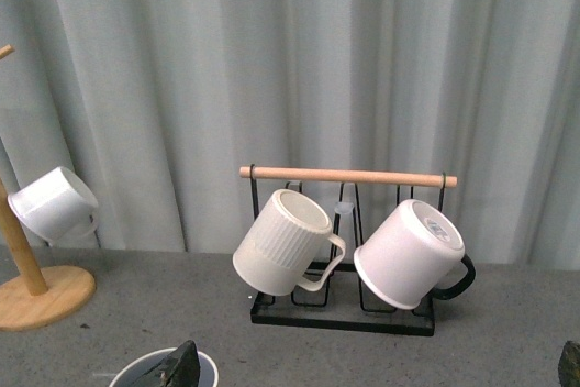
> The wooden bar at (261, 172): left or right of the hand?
Left.
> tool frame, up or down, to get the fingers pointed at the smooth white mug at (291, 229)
Down.
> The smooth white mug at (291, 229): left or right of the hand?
Left.
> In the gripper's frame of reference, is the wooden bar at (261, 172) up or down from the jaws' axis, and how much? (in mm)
Down 105 mm.
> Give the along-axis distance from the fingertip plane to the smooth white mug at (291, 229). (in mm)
325 mm.
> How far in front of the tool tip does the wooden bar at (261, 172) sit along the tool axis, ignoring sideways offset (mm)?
418 mm.
